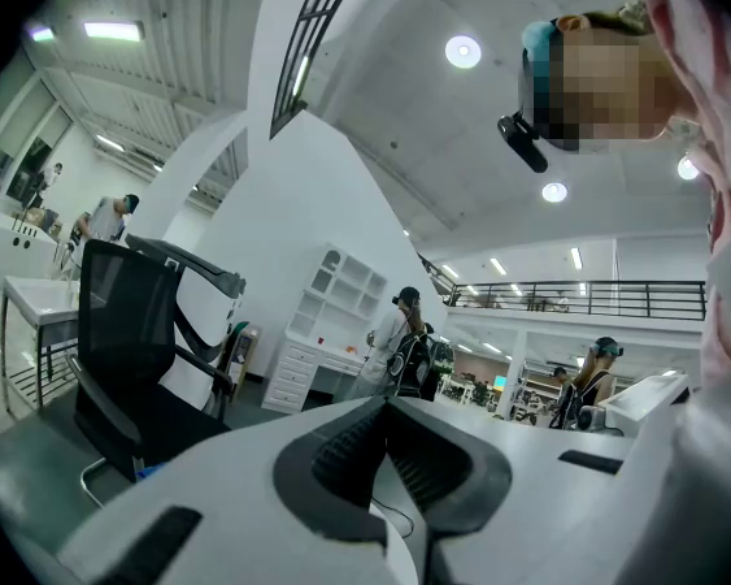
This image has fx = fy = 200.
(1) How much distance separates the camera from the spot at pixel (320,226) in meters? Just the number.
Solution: 2.39
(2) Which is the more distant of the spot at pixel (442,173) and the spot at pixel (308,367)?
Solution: spot at pixel (442,173)
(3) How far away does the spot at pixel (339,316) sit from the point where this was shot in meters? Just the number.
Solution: 2.39
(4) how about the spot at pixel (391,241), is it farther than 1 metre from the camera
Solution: yes
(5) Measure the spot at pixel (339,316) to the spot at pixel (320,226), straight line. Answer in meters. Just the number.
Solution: 1.15
